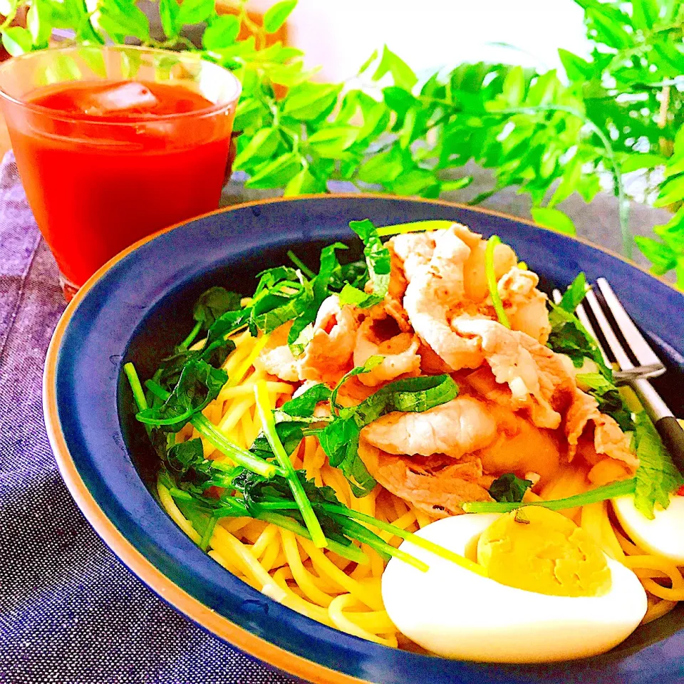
Question: What's the straight distance from the green stem located at x=556, y=502 over to the red tomato juice located at x=118, y=164?
Answer: about 16.0 cm

Question: Check whether the distance from the camera to the cooked meat slice located at x=436, y=429 exceeds 15 cm.
Answer: yes

Question: How far off is the boiled egg half located at x=512, y=590 from whoever took this picture?
Answer: about 24.3 cm

Question: How far apart, point to point, are the cooked meat slice located at x=436, y=429 and the boiled egg half located at x=512, y=590?
Answer: about 4.6 cm

